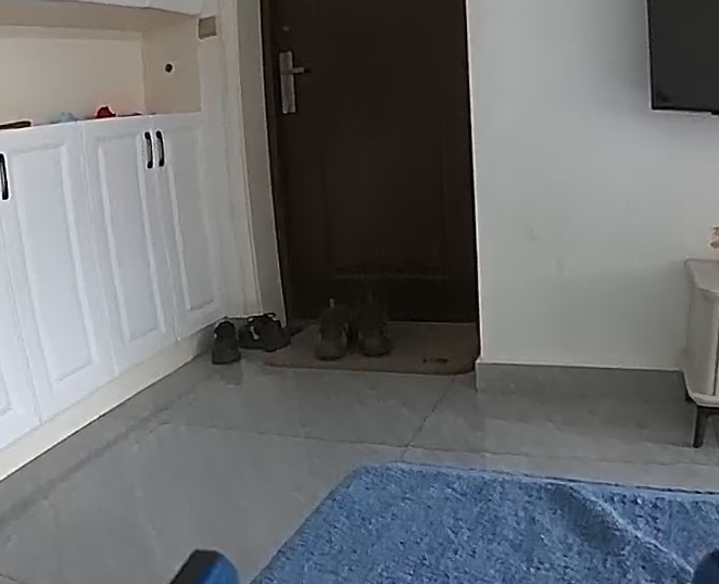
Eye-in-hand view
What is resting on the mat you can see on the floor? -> A pair of dark shoes is resting on the mat.
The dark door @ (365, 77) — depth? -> approximately 2.47 meters
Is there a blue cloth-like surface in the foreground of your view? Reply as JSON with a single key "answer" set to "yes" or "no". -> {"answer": "yes"}
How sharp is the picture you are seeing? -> The picture is somewhat soft and grainy, with fine details blurred.
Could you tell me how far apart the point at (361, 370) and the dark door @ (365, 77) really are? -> approximately 1.12 meters
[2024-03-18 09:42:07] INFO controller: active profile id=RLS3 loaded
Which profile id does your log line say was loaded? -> RLS3
